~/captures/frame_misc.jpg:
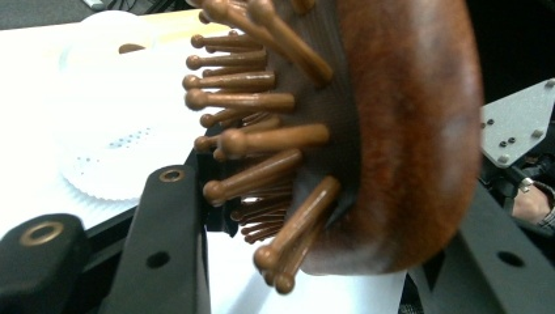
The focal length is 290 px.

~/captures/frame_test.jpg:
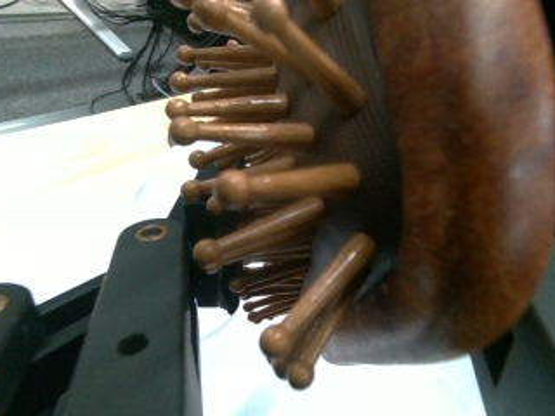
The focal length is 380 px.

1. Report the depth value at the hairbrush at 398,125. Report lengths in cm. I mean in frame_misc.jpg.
5.0
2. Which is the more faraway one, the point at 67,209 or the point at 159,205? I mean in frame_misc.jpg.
point at 67,209
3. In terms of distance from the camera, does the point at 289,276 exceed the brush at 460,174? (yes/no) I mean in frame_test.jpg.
yes
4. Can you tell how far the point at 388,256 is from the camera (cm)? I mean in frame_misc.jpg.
6.1
